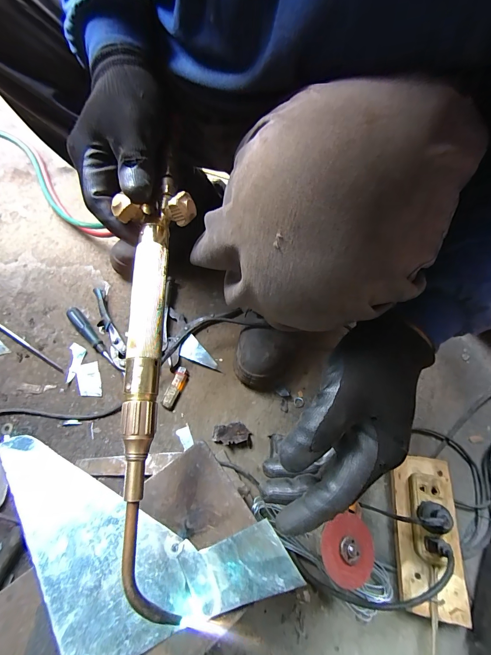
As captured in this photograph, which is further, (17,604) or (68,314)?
(68,314)

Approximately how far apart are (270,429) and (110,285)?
46.1 cm

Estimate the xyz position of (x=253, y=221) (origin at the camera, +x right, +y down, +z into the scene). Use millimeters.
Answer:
(4, -60, 171)

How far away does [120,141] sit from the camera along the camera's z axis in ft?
0.81

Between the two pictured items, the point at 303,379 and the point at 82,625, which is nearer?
the point at 82,625

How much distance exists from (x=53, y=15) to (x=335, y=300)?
0.44 m

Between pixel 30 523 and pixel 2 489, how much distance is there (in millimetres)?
310

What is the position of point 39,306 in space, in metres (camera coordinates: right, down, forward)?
(-0.447, -0.047, 0.622)

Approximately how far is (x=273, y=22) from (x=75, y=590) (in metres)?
0.42

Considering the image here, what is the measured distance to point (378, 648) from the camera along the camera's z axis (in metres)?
0.42

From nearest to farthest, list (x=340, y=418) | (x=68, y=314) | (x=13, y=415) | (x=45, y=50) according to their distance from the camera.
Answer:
1. (x=340, y=418)
2. (x=45, y=50)
3. (x=13, y=415)
4. (x=68, y=314)

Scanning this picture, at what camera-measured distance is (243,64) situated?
0.768 ft

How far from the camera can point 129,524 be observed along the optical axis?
0.649 ft

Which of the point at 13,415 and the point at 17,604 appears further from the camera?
the point at 13,415

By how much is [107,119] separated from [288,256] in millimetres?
210

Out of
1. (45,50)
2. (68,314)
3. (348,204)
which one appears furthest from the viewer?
(68,314)

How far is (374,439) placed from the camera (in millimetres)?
217

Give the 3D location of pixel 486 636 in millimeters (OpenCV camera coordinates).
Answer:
(305, 394, 412)

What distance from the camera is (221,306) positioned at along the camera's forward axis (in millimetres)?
653

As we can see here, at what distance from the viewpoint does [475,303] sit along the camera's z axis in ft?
0.76

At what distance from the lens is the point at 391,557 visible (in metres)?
0.47

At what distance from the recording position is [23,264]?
2.209 feet

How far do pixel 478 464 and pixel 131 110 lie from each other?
0.70 m
